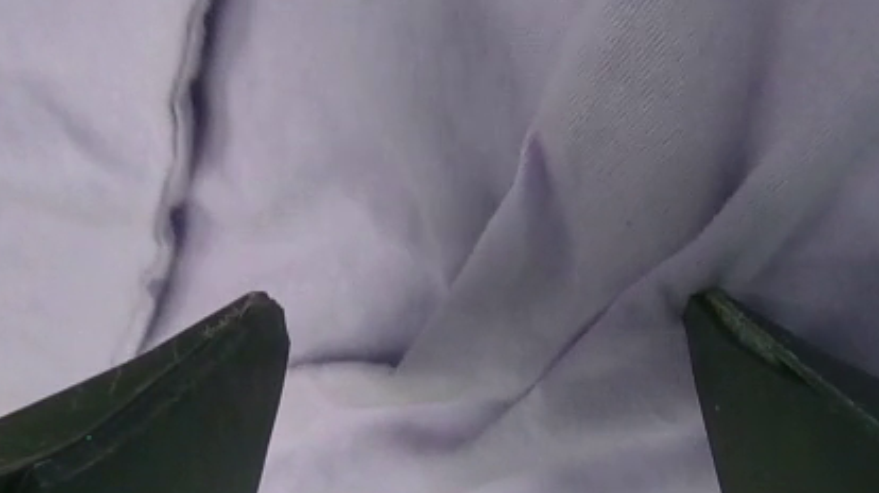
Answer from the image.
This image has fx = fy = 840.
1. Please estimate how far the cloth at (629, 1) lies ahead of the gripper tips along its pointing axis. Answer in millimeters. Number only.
23
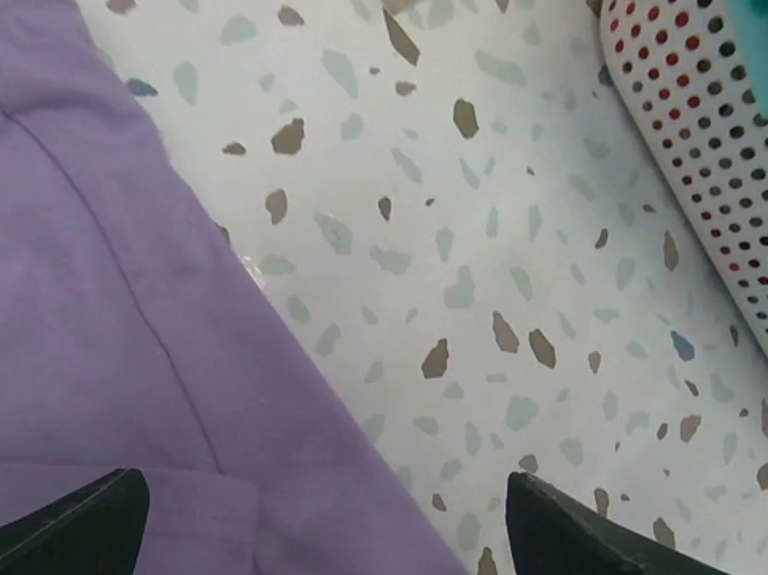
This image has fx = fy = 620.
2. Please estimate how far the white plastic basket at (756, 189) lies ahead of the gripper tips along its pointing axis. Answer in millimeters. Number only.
187
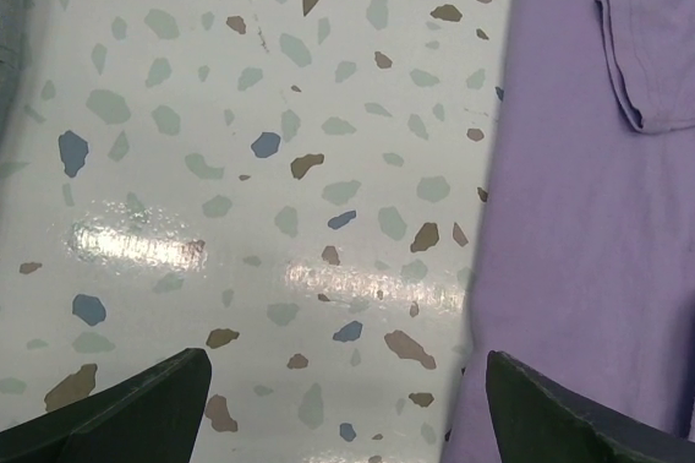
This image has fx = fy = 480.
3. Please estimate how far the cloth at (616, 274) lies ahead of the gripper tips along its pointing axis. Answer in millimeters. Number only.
107
